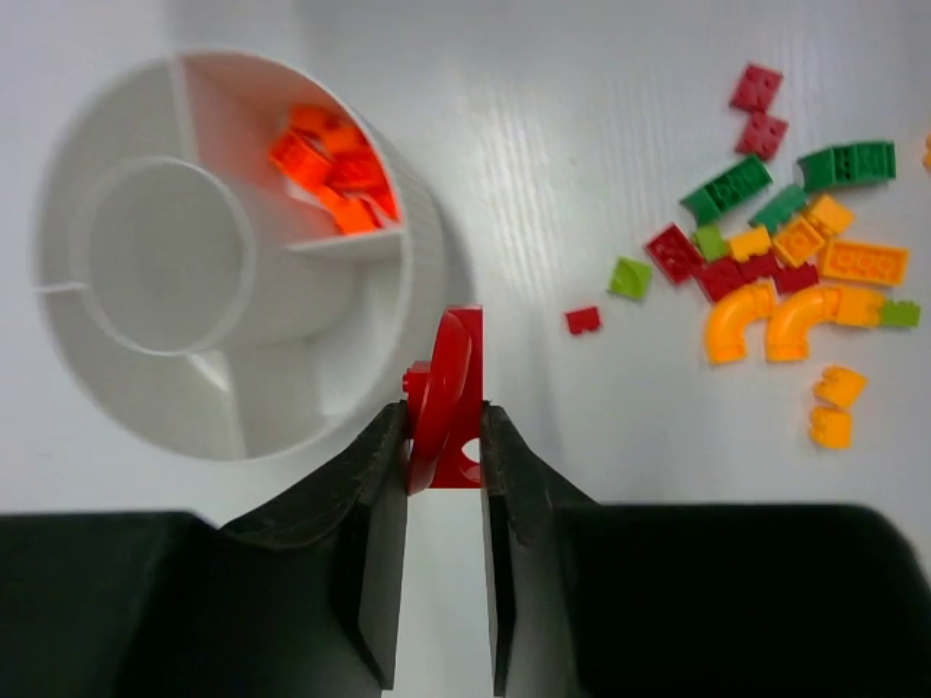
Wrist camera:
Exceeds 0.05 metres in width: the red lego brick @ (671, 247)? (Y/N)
N.
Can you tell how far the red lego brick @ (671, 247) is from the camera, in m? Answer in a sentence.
The red lego brick @ (671, 247) has a depth from the camera of 0.257 metres.
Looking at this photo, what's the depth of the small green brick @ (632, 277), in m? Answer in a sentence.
The small green brick @ (632, 277) appears at a camera distance of 0.261 metres.
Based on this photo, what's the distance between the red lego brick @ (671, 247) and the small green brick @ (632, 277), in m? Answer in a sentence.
From the red lego brick @ (671, 247) to the small green brick @ (632, 277) it is 0.021 metres.
